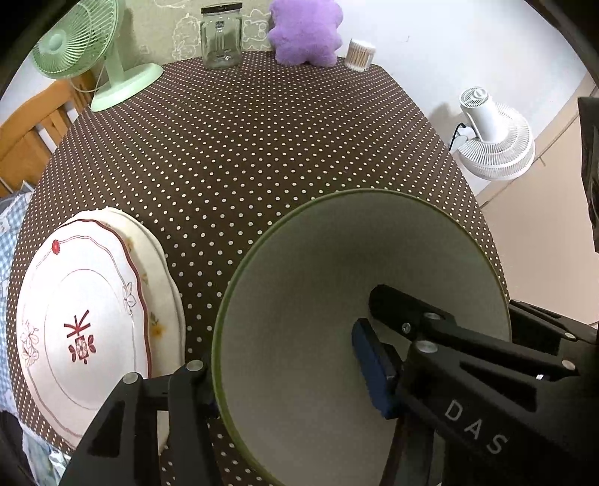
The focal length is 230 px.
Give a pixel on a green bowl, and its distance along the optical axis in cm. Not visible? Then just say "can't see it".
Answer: column 318, row 299, 10.4cm
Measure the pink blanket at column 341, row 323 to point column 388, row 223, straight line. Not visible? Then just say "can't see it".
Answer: can't see it
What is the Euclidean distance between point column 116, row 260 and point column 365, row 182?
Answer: About 23.2cm.
